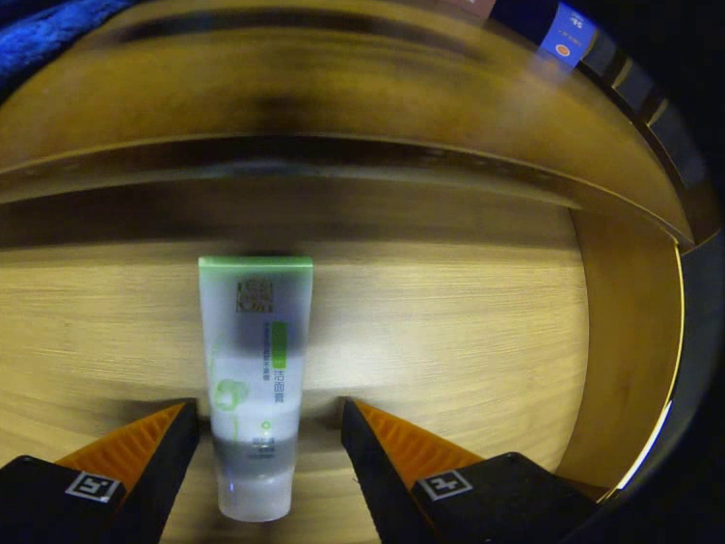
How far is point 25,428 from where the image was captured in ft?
0.276

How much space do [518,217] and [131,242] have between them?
24.5 centimetres

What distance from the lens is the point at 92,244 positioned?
125 mm

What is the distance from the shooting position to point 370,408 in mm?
136

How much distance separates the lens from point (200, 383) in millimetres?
130

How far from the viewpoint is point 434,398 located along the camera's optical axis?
0.532 feet

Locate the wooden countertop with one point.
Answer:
(264,81)

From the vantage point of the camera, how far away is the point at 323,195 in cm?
16.6

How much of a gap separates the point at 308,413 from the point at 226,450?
47mm

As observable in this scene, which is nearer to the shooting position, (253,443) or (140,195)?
(253,443)

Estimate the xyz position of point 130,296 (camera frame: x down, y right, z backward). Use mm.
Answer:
(14, -116, -128)

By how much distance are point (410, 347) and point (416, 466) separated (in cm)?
8.2

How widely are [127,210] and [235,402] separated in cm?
13.0

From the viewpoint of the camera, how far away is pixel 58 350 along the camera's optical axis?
10.8 centimetres

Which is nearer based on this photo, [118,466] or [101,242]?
[118,466]

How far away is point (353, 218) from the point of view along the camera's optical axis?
0.551ft

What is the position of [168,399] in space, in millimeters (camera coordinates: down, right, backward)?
(75, -93, -124)

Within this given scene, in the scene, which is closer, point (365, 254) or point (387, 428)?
point (387, 428)
